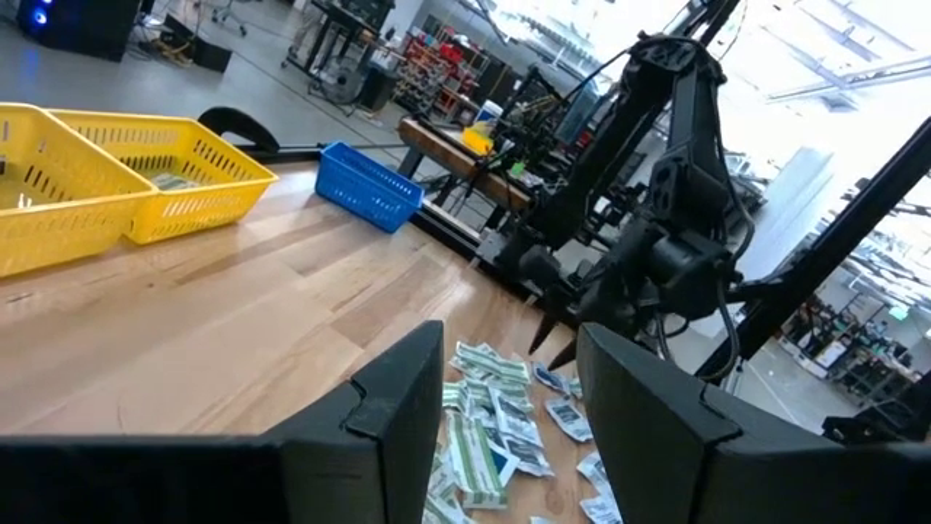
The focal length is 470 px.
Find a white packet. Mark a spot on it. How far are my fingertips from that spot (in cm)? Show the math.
Where the fingertips would meet: pixel (512, 349), depth ≈ 11.0 cm
White packet: pixel (570, 419), depth ≈ 49.7 cm
Ahead = object depth - fingertip depth = 49.7 - 11.0 = 38.7 cm
Right of the fingertips ≈ 9.8 cm
Down from the fingertips ≈ 14.3 cm
Straight-line distance = sqrt(ahead^2 + right^2 + down^2) = sqrt(38.7^2 + 9.8^2 + 14.3^2) = 42.4 cm
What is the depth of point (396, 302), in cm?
51.4
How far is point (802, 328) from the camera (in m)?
3.961
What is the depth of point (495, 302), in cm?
67.3
